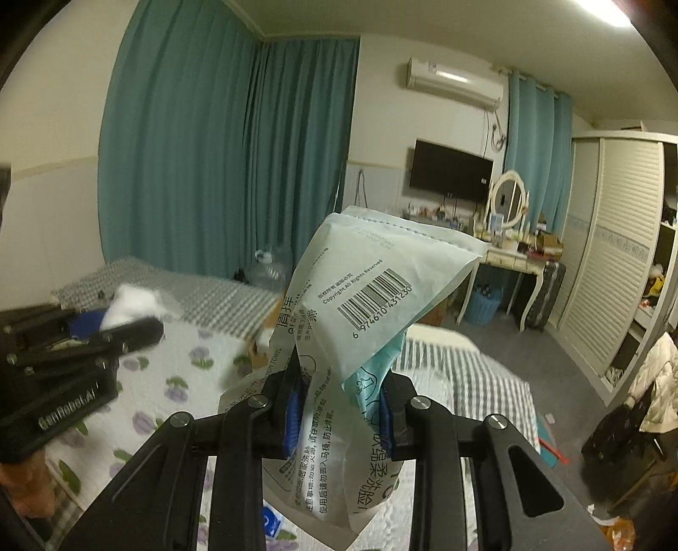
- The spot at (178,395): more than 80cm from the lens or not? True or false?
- false
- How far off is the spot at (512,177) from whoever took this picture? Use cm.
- 182.2cm or so.
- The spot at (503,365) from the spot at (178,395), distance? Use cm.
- Best guess: 195.0cm.
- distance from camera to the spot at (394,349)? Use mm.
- That's 95mm.
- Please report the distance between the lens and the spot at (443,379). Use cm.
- Close to 51.6cm.
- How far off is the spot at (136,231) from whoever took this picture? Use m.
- Maybe 1.046m.
